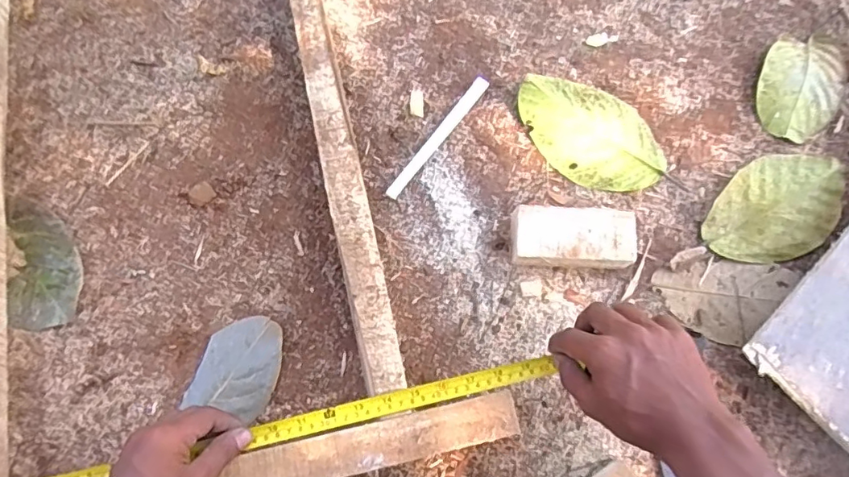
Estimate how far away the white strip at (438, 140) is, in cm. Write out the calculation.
Opposite edges: (485, 79), (389, 198)
Real size ≈ 17.5 cm
Size in pixels = √((485 - 389)² + (198 - 79)²) = 153 px
Focal length ≈ 530 px
Distance from the camera = focal length × real size / size in pixels = 530 × 17.5 / 153 = 60.6 cm
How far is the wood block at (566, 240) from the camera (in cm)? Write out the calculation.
Opposite edges: (510, 235), (637, 239)
Real size ≈ 13.4 cm
Size in pixels = √((637 - 510)² + (239 - 235)²) = 127 px
Distance from the camera = focal length × real size / size in pixels = 530 × 13.4 / 127 = 55.9 cm
